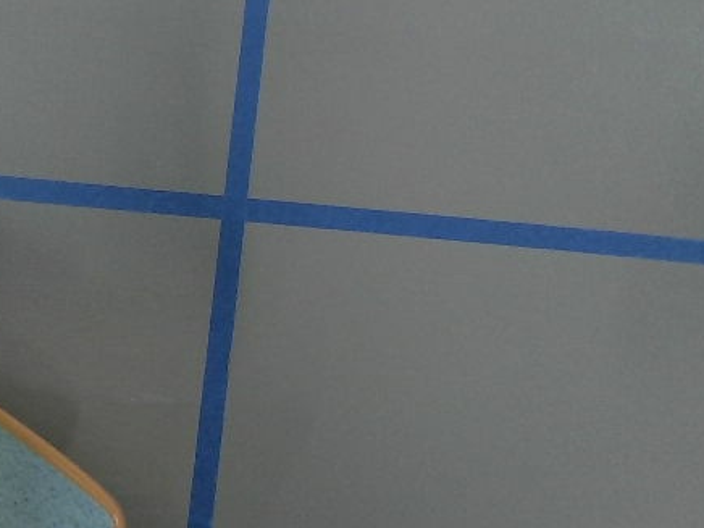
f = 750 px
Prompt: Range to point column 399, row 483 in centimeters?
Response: 31 cm

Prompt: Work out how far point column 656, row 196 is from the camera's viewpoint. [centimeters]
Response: 32 cm

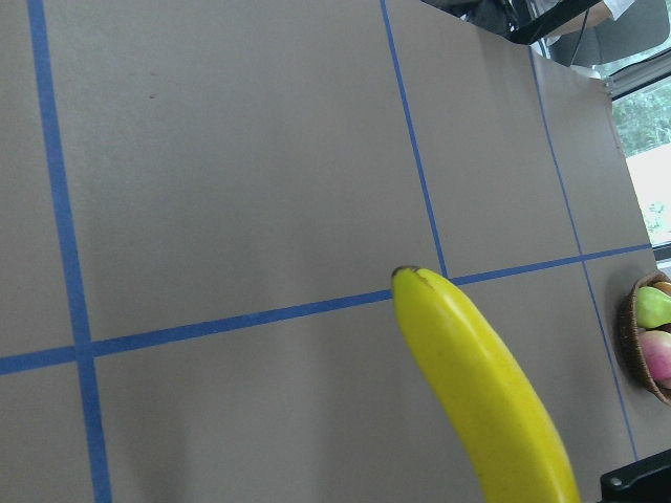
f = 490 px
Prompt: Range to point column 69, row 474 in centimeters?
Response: 29 cm

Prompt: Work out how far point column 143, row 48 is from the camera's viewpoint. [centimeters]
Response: 39 cm

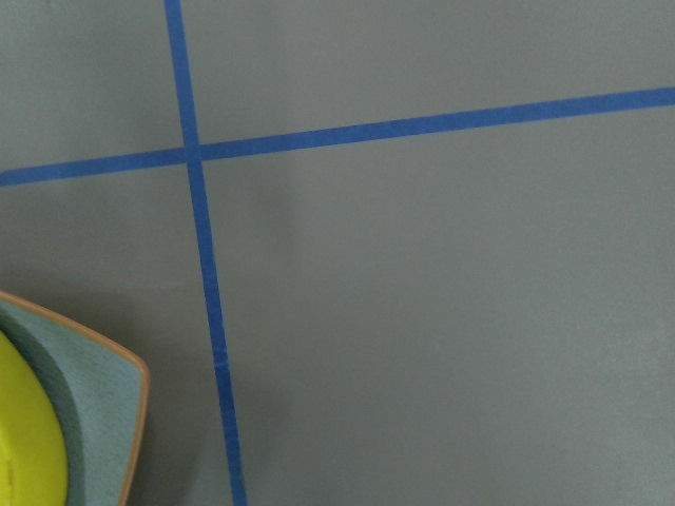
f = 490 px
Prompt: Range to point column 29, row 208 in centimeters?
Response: 32 cm

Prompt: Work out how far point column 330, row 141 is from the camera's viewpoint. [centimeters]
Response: 30 cm

